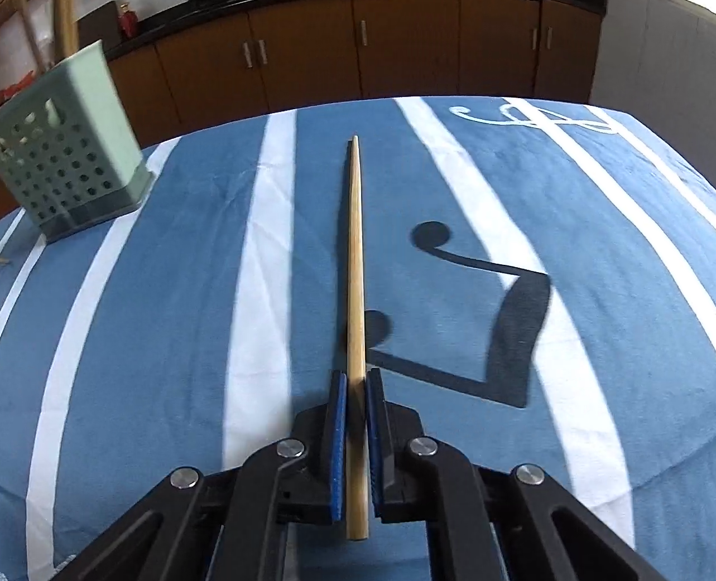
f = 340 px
| range to the long tapered wooden chopstick at 355,267 (centimeters) | 16.5 |
| point 407,119 rearward offset from the blue-and-white striped tablecloth at 609,267 (centimeters) | 12.6 |
| camera range gap point 162,359 over point 292,556 (centimeters) | 5.5 |
| measured depth of point 219,488 (centimeters) | 6.2 |
